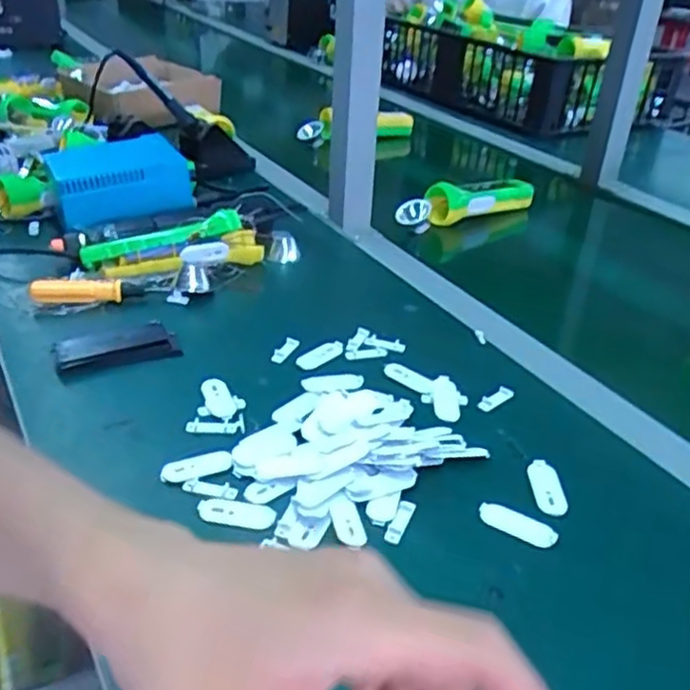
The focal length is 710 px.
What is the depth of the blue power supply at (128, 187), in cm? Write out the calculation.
Opposite edges: (54, 193), (188, 166)
Physical size ≈ 15.4 cm
Size in pixels = sqrt((188 - 54)^2 + (193 - 166)^2) = 137 px
Depth = focal length * physical size / size in pixels = 710 * 15.4 / 137 = 79.8 cm
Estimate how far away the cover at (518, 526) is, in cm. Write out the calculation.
Opposite edges: (478, 508), (557, 542)
Physical size ≈ 5.6 cm
Size in pixels = sqrt((557 - 478)^2 + (542 - 508)^2) = 86 px
Depth = focal length * physical size / size in pixels = 710 * 5.6 / 86 = 46.2 cm
